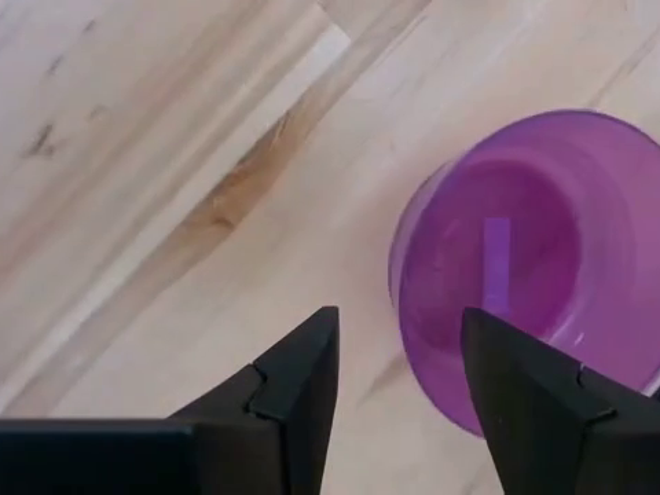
**what is distance of the spot at pixel (363, 211) to the camera
Answer in meters. Return JSON.**
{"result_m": 0.184}

**What depth would a depth sensor at the camera report for the spot at pixel (451, 54)? Answer in meters. Return JSON.**
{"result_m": 0.176}

**Tell me the distance from the viewpoint to the spot at pixel (161, 142). Answer in meters. Return JSON.**
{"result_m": 0.166}

**Depth to the spot at pixel (187, 164), please. Answer in meters. Return JSON.**
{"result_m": 0.169}

**Need depth of the spot at pixel (332, 239) from the camera. Answer in meters. Return JSON.**
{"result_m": 0.184}

